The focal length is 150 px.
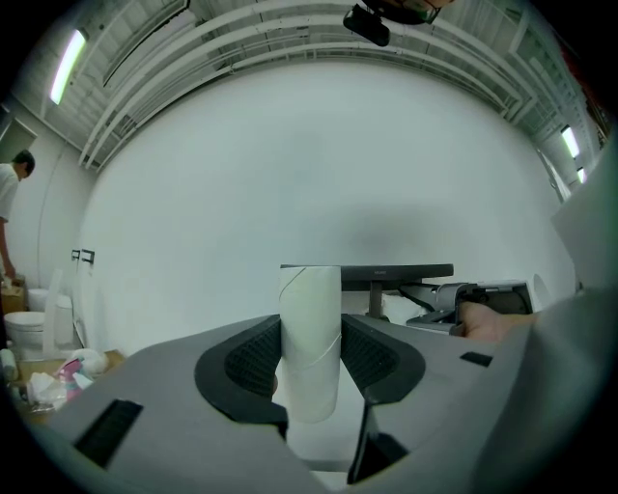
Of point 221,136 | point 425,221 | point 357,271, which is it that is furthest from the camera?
point 221,136

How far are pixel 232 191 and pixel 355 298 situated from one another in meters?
0.414

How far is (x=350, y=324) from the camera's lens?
0.252 ft

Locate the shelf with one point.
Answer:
(386,273)

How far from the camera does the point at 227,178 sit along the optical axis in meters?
0.386

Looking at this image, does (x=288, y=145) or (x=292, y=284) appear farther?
(x=288, y=145)

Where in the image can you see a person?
(14, 178)

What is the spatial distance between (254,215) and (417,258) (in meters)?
0.392

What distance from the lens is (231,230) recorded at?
0.342 meters

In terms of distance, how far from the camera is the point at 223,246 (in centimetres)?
33.6

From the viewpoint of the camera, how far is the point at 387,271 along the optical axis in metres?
0.198

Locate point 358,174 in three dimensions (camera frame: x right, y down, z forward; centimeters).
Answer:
(12.2, -17.9, 33.4)

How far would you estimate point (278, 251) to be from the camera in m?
0.315

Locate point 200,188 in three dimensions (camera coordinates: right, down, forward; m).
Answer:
(-0.364, -0.189, 0.399)

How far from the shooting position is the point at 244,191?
0.362 m

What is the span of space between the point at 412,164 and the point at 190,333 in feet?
2.540

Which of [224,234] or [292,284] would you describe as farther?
[224,234]

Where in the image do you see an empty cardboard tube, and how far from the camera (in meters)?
(309, 339), 0.081 meters

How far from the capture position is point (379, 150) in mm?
349

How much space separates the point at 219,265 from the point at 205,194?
0.801 ft
